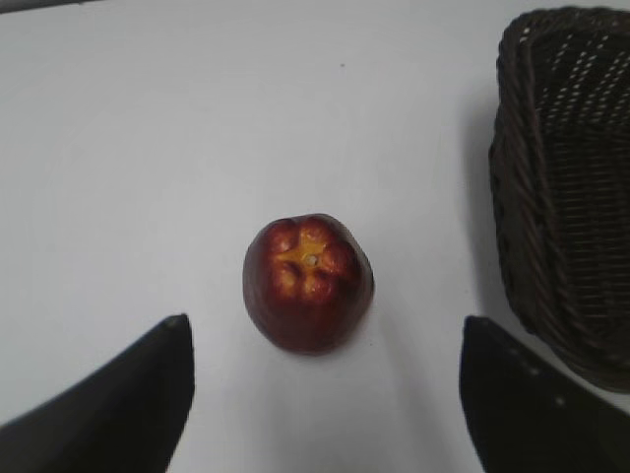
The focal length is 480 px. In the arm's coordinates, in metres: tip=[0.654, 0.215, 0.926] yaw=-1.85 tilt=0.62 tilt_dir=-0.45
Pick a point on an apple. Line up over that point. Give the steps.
Apple: at (307, 285)
Going straight down, the gripper lands at: (283, 342)
Gap right in the picture ≈ 0.006 m
Gap up in the picture ≈ 0.027 m
Picture right, in the arm's axes = (cos(yaw), sin(yaw)) = (cos(-1.85), sin(-1.85)) = (-0.276, -0.961)
Picture up, in the arm's axes = (-sin(yaw), cos(yaw)) = (0.961, -0.276)
Move = gap right · picture right + gap up · picture up = 0.006 · (-0.276, -0.961) + 0.027 · (0.961, -0.276) = (0.024, -0.013) m
New position = tip + move = (0.654, 0.215) + (0.024, -0.013) = (0.678, 0.202) m
Distance to move = √(0.024² + (-0.013)²) = 0.027 m
Lined up to begin with (within 0.02 m)? 0.027 ≥ 0.02, so no
